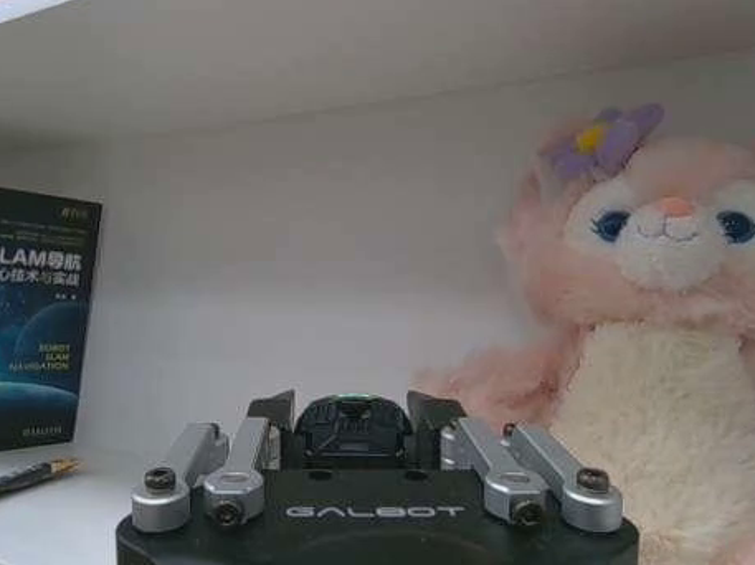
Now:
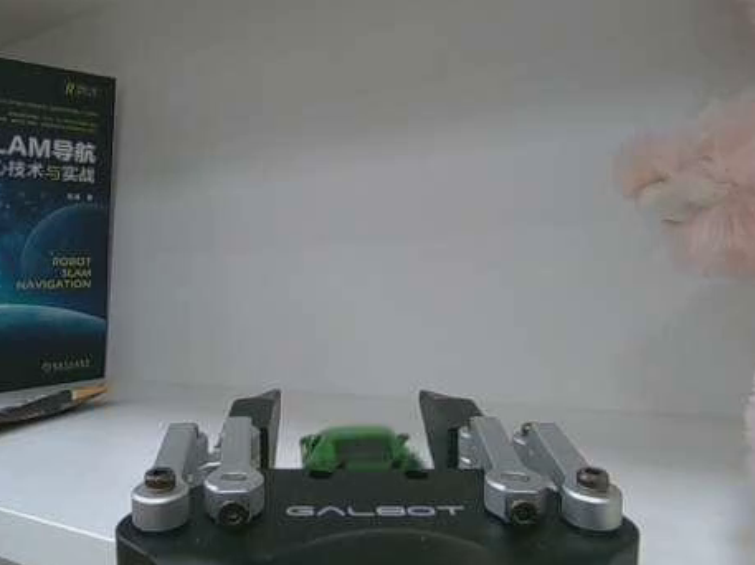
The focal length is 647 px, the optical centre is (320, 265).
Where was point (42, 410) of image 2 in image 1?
[29, 480]
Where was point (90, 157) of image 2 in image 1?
[76, 265]
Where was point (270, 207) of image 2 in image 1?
[214, 326]
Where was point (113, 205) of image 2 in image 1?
[91, 303]
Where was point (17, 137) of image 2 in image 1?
[20, 251]
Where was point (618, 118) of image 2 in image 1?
[453, 306]
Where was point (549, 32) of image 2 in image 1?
[414, 237]
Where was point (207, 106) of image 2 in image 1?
[173, 239]
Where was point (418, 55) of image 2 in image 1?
[328, 234]
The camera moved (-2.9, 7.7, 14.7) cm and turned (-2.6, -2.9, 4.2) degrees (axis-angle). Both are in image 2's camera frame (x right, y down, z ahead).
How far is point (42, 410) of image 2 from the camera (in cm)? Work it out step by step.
Match in image 1: (29, 480)
Lens distortion: small
Without the rotation = (29, 480) rotated by (2.6, 2.9, -4.2) degrees = (86, 463)
Shift in y = 463 − 410 = 53 px
Pixels from centre = 463 − 265 = 198 px
Depth = (focal length × move down − pixels from centre × move ahead) / shift = (647 × 7.7 − 198 × 14.7) / 53 = (4981.9 − 2910.6) / 53 = 2071.3 / 53 = 39.1 cm
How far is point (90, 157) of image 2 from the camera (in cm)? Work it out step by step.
Match in image 1: (76, 265)
Lens distortion: small
Without the rotation = (76, 265) rotated by (2.6, 2.9, -4.2) degrees = (112, 252)
Shift in y = 252 − 157 = 95 px
Pixels from centre = 252 − 265 = -13 px
Depth = (focal length × move down − pixels from centre × move ahead) / shift = (647 × 7.7 − (-13) × 14.7) / 95 = (4981.9 − (-191.1)) / 95 = 5173 / 95 = 54.5 cm
